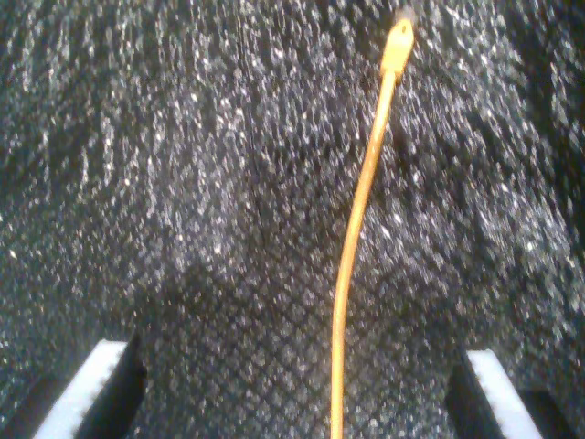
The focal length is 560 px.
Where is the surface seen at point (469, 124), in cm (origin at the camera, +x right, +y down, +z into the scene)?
(8.6, -4.7, 28.4)

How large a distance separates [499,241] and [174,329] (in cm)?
16.6

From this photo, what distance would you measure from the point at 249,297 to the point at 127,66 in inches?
5.28

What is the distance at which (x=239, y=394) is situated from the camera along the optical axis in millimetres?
270

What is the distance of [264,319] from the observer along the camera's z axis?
0.899 feet

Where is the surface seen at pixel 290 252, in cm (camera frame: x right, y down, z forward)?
(-0.5, 1.8, 27.7)

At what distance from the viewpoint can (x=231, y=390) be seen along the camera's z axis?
270 millimetres

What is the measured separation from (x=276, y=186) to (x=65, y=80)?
4.78 inches

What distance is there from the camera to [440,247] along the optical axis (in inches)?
10.89

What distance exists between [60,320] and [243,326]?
90 millimetres

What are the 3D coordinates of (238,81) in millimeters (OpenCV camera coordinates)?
(-32, -70, 287)

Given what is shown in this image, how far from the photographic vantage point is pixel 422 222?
278 mm

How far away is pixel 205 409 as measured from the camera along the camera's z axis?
0.270 metres

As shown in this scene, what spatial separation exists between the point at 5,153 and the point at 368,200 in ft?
0.609

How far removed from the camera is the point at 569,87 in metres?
0.286

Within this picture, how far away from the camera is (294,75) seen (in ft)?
0.944

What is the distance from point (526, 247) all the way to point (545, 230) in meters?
0.013

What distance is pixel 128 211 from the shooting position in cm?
28.0
